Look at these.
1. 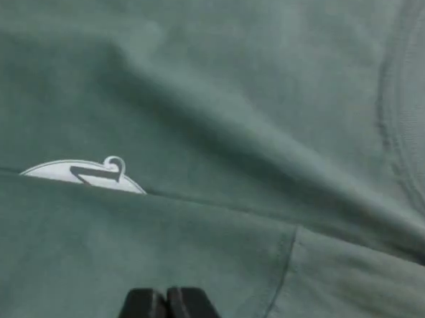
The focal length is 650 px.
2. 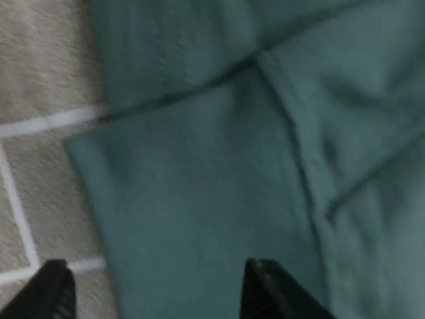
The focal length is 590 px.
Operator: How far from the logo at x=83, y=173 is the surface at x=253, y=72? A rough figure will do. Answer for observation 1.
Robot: Going straight from the surface at x=253, y=72 to the logo at x=83, y=173 covers 9 cm.
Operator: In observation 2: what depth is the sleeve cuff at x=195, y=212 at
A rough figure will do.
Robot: The sleeve cuff at x=195, y=212 has a depth from the camera of 16 cm.
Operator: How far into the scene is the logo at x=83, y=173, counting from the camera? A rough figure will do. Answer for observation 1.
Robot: As far as I can tell, the logo at x=83, y=173 is 27 cm from the camera.
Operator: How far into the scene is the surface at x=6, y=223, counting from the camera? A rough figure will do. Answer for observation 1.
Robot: Along the camera's viewing axis, the surface at x=6, y=223 is 26 cm out.
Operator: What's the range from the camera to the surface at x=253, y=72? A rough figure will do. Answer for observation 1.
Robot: The estimated depth of the surface at x=253, y=72 from the camera is 29 cm.
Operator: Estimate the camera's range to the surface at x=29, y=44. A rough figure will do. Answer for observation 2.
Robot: Seen from the camera, the surface at x=29, y=44 lies at a depth of 15 cm.
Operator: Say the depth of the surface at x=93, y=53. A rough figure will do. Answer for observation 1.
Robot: Looking through the camera, the surface at x=93, y=53 is about 29 cm away.
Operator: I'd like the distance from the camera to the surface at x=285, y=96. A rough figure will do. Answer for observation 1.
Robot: The estimated depth of the surface at x=285, y=96 from the camera is 29 cm.
